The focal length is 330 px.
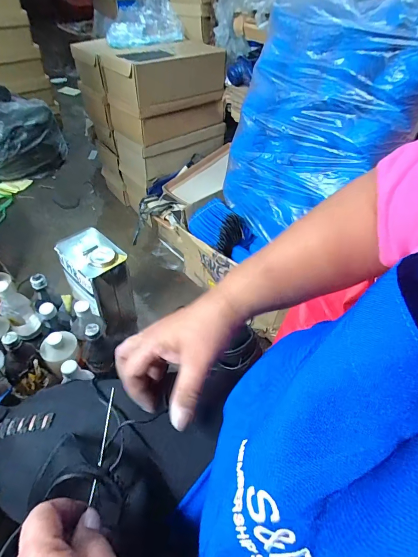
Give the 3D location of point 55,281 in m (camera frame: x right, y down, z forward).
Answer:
(-0.458, 0.010, 0.982)

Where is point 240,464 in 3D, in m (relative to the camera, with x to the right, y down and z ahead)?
(0.015, 0.089, 0.158)

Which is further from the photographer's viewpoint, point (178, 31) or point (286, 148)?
point (178, 31)

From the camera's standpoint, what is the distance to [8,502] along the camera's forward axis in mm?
295

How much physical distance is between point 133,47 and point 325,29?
640 mm

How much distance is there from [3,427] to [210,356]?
0.21 metres

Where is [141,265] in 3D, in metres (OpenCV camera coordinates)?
(-0.217, -0.043, 1.059)

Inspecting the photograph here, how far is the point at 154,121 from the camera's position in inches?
36.73

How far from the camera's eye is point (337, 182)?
2.062 ft

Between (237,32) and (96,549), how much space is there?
3.760ft

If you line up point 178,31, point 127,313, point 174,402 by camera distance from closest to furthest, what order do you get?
point 174,402 → point 127,313 → point 178,31

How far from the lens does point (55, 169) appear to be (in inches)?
54.05

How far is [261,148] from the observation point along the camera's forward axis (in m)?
0.74

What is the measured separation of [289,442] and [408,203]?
0.20 metres

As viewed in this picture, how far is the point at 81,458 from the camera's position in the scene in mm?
256

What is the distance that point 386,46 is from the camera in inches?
20.02

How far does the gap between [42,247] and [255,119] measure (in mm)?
743

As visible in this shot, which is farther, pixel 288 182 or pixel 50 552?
pixel 288 182

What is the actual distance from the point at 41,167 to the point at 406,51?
4.237 ft

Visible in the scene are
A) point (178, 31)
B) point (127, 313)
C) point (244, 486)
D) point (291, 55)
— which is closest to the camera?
point (244, 486)

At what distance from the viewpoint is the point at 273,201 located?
74.3 cm

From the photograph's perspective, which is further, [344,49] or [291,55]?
[291,55]

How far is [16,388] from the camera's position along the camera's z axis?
63.2 cm
